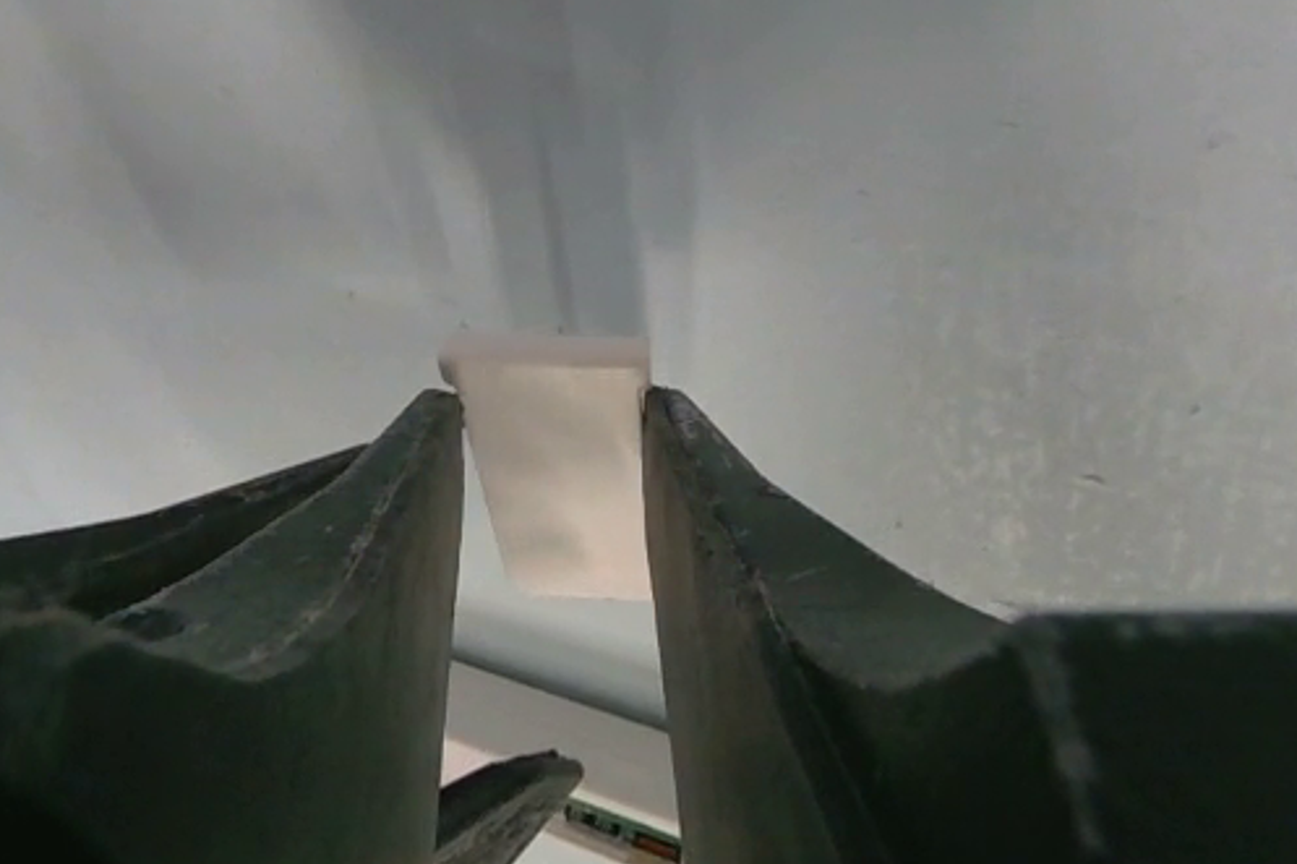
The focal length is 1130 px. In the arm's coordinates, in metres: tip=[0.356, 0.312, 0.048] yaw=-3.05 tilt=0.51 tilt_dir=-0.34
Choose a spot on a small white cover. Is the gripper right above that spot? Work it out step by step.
Small white cover: at (559, 486)
Going straight down, the gripper lands at: (553, 404)
Gap right in the image ≈ 0.001 m
Gap up in the image ≈ -0.015 m
Image right, in the arm's axes = (cos(yaw), sin(yaw)) = (cos(-3.05), sin(-3.05)) = (-0.996, -0.091)
Image up, in the arm's axes = (-sin(yaw), cos(yaw)) = (0.091, -0.996)
Move = gap right * image right + gap up * image up = 0.001 * (-0.996, -0.091) + (-0.015) * (0.091, -0.996) = (-0.002, 0.015) m
New position = tip + move = (0.356, 0.312) + (-0.002, 0.015) = (0.354, 0.327) m
Length of the move = sqrt((-0.002)^2 + 0.015^2) = 0.015 m
Lined up (within 0.02 m)? 0.015 < 0.02, so yes
